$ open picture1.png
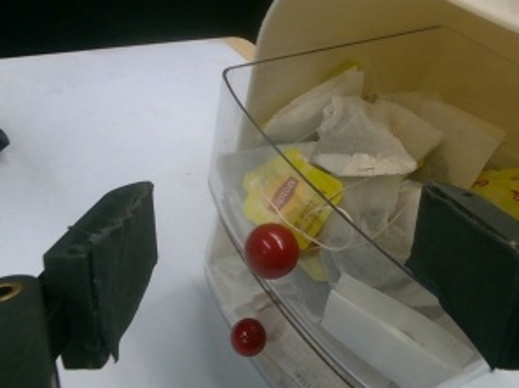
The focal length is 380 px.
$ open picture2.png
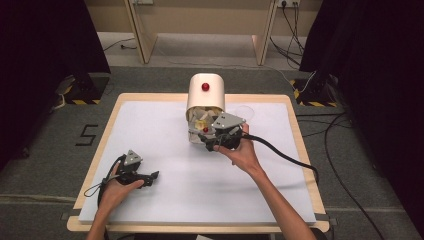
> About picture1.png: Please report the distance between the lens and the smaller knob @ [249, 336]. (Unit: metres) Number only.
0.177
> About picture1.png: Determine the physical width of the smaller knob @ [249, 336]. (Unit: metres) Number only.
0.016
